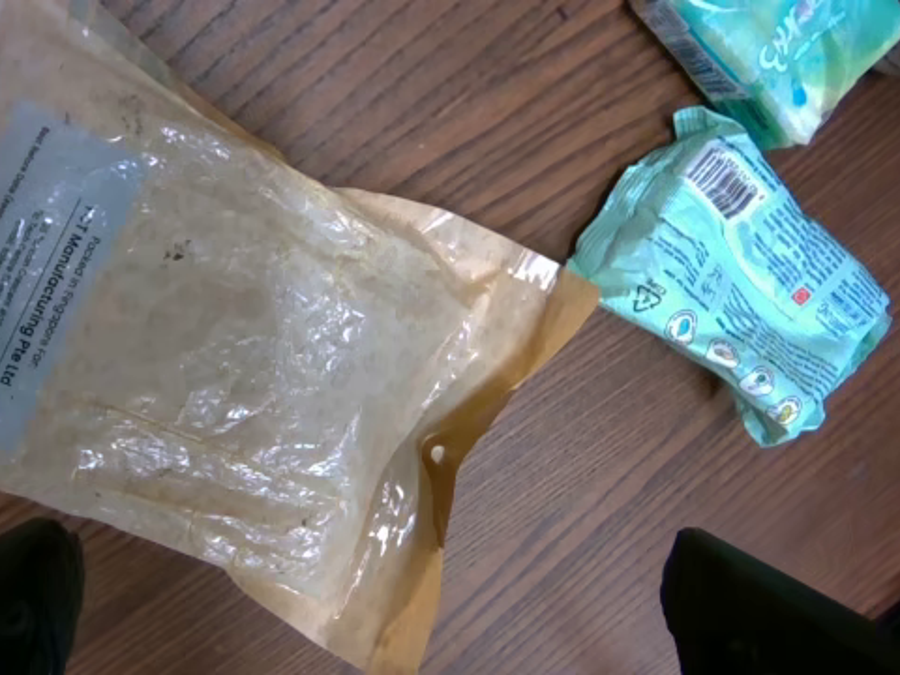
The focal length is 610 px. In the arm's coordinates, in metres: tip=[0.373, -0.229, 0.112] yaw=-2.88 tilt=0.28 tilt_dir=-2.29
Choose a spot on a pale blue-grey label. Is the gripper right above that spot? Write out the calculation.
Pale blue-grey label: at (0, 297)
Where the gripper would land: (298, 374)
Gap right in the image: about -0.070 m
Gap up in the image: about 0.027 m
Image right, in the arm's axes = (cos(yaw), sin(yaw)) = (cos(-2.88), sin(-2.88)) = (-0.966, -0.259)
Image up, in the arm's axes = (-sin(yaw), cos(yaw)) = (0.259, -0.966)
Move = gap right * image right + gap up * image up = -0.070 * (-0.966, -0.259) + 0.027 * (0.259, -0.966) = (0.075, -0.008) m
New position = tip + move = (0.373, -0.229) + (0.075, -0.008) = (0.448, -0.237) m
Length of the move = sqrt(0.075^2 + (-0.008)^2) = 0.075 m
Lined up (within 0.02 m)? 0.075 >= 0.02, so no
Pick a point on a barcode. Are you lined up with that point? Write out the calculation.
Barcode: at (726, 184)
Where the gripper would land: (298, 374)
Gap right in the image: about 0.146 m
Gap up in the image: about 0.052 m
Image right, in the arm's axes = (cos(yaw), sin(yaw)) = (cos(-2.88), sin(-2.88)) = (-0.966, -0.259)
Image up, in the arm's axes = (-sin(yaw), cos(yaw)) = (0.259, -0.966)
Move = gap right * image right + gap up * image up = 0.146 * (-0.966, -0.259) + 0.052 * (0.259, -0.966) = (-0.128, -0.088) m
New position = tip + move = (0.373, -0.229) + (-0.128, -0.088) = (0.245, -0.317) m
Length of the move = sqrt((-0.128)^2 + (-0.088)^2) = 0.155 m
Lined up (within 0.02 m)? 0.155 >= 0.02, so no
